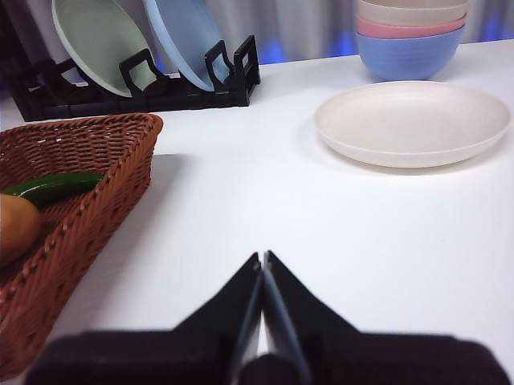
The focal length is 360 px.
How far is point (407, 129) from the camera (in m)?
0.433
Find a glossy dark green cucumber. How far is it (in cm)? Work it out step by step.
Pixel: (52, 187)
Opposite edges: (49, 175), (56, 201)
Size in the image = sqrt((56 - 49)^2 + (201 - 175)^2) = 27 px
Actual size: about 2.7 cm
Distance from the camera = focal length * actual size / size in the image = 360 * 2.7 / 27 = 36.0 cm
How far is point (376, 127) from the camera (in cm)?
44.8
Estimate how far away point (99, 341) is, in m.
0.056
